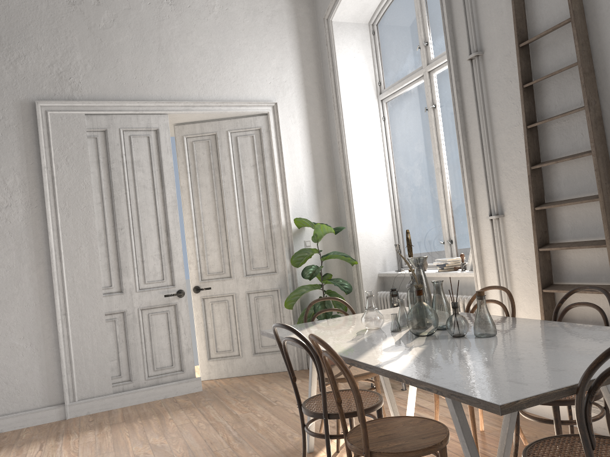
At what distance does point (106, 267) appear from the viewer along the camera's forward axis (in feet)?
16.6

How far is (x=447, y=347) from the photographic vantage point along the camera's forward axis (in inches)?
90.6

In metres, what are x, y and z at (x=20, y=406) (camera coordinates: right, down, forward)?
(-2.52, 1.53, 4.68)

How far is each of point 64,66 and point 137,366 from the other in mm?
2952

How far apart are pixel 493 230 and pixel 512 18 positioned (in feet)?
4.64

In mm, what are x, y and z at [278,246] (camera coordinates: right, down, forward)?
(-288, 142, 5745)

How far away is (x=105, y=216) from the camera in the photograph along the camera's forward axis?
509 centimetres

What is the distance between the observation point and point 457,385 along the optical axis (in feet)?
5.63

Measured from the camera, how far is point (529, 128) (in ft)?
10.8

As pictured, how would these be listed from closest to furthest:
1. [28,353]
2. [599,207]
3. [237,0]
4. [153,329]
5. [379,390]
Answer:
[599,207] → [379,390] → [28,353] → [153,329] → [237,0]

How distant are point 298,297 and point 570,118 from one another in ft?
10.5

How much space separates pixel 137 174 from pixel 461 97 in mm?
3145

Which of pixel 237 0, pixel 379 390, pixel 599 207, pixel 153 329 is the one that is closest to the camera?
pixel 599 207

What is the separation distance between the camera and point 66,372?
482 cm

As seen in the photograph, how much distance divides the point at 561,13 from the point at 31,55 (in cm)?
446

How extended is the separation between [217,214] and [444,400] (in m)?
3.04

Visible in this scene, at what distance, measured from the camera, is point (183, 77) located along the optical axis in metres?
5.46

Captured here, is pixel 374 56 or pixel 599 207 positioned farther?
pixel 374 56

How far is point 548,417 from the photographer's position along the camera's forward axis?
3454 millimetres

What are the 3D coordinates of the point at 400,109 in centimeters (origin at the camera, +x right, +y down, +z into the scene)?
(101, -131, 561)

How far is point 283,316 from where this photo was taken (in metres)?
5.72

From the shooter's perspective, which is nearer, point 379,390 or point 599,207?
point 599,207

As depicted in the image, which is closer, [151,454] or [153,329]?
[151,454]
